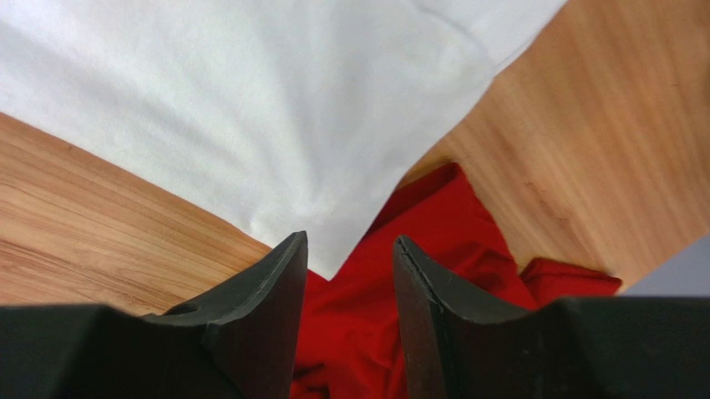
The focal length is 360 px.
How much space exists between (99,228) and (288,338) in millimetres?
123

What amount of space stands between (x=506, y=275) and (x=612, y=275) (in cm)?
15.3

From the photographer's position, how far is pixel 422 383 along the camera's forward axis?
0.262ft

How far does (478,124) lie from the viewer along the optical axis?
0.623 ft

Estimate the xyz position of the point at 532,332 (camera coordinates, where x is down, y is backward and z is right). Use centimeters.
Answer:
(1.4, -3.8, 1.9)

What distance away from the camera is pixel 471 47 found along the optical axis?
0.519 ft

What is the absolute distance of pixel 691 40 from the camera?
0.638 feet

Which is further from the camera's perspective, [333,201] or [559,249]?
[559,249]

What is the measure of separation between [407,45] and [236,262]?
0.142 m

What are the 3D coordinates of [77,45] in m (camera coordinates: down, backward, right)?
(-0.055, -0.127, -0.098)

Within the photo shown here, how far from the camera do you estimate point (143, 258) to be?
0.597 feet

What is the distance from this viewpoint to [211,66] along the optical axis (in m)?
0.142

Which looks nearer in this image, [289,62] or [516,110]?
[289,62]

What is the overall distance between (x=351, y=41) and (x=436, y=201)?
100 millimetres

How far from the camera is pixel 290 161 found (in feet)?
0.569

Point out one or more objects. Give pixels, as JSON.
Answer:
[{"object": "crumpled red t-shirt", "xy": [433, 250]}]

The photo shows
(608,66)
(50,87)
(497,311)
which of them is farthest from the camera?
(608,66)

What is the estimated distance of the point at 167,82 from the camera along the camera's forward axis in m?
0.141
